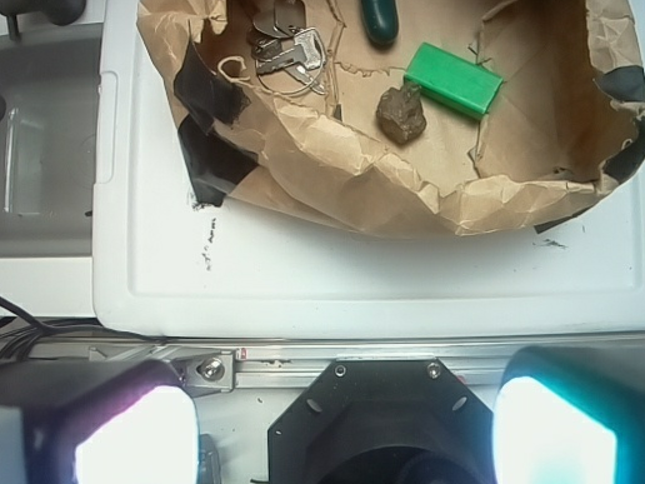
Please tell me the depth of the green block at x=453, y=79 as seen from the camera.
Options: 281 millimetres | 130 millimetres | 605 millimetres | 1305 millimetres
281 millimetres
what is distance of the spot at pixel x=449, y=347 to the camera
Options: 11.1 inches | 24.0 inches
11.1 inches
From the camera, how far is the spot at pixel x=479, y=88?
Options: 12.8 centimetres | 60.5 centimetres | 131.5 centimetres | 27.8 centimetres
27.8 centimetres
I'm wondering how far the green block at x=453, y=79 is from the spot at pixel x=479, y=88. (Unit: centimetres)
1.9 centimetres
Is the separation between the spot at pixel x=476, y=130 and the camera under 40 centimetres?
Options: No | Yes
Yes
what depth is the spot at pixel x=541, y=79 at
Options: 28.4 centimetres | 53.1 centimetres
28.4 centimetres
